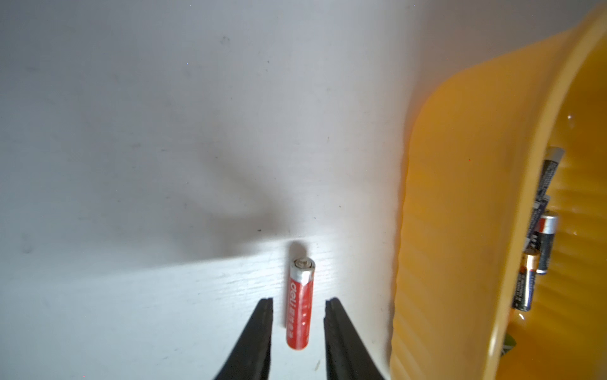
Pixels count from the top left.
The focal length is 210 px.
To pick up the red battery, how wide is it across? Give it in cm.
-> 1.3 centimetres.
